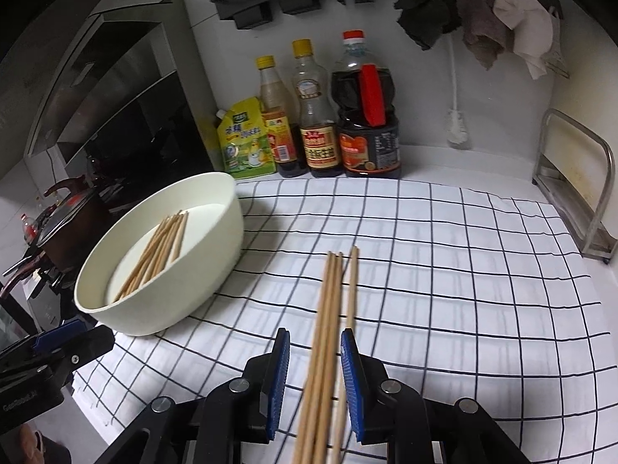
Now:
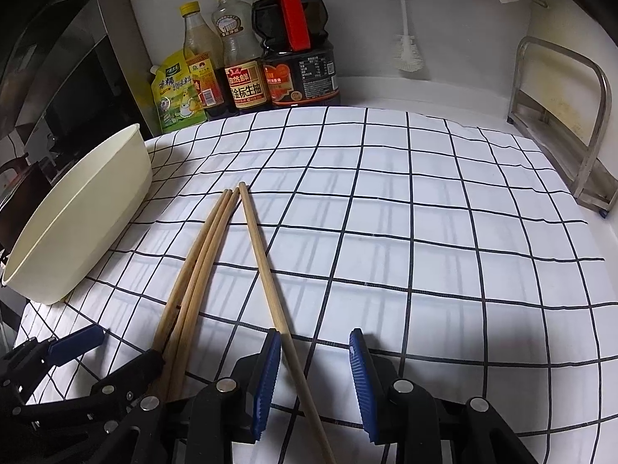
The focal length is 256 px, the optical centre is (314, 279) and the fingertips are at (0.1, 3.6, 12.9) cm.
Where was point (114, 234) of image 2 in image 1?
[222, 278]
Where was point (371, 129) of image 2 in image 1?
[436, 205]
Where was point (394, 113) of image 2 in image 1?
[451, 189]
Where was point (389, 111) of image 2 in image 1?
[447, 188]
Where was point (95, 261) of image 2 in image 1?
[201, 302]
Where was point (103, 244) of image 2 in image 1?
[214, 286]
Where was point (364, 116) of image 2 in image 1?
[429, 192]
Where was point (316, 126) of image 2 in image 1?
[393, 199]
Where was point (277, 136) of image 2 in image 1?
[360, 204]
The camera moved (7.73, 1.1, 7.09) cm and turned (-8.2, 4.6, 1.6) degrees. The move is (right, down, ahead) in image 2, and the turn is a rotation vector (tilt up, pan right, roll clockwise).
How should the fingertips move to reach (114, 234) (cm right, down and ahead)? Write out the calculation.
In image 1: (222, 278)
Lens distortion: too large to triangulate
Depth by eye ≈ 20.4 cm
Right of the camera ≈ -21.0 cm
Down from the camera ≈ -4.8 cm
From the fingertips = (right, down, depth) − fingertips = (-21.0, -4.8, 20.4) − (0.1, 3.6, 12.9) = (-21.1, -8.4, 7.5) cm
Between the fingers? no
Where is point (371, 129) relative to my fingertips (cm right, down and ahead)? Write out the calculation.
In image 1: (436, 205)
Lens distortion: too large to triangulate
Depth by eye ≈ 23.4 cm
Right of the camera ≈ 6.1 cm
Down from the camera ≈ -16.0 cm
From the fingertips = (right, down, depth) − fingertips = (6.1, -16.0, 23.4) − (0.1, 3.6, 12.9) = (6.0, -19.6, 10.5) cm
Between the fingers? no
